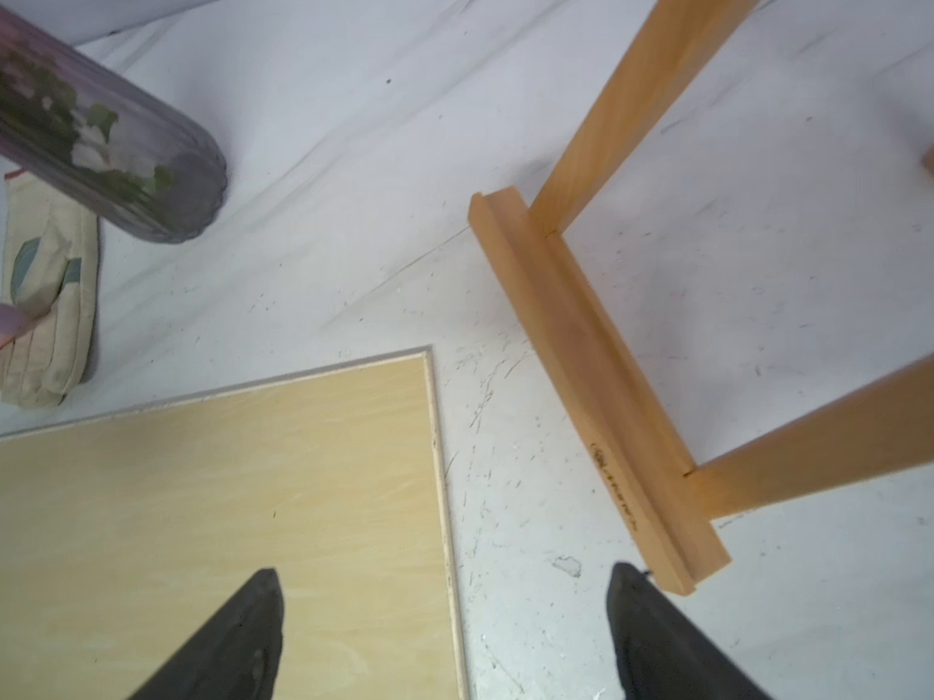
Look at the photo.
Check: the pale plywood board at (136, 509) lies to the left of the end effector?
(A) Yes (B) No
(A) Yes
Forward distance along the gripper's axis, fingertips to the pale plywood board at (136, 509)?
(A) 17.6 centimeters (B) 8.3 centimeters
(A) 17.6 centimeters
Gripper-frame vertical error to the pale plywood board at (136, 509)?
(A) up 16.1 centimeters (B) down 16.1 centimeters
(B) down 16.1 centimeters
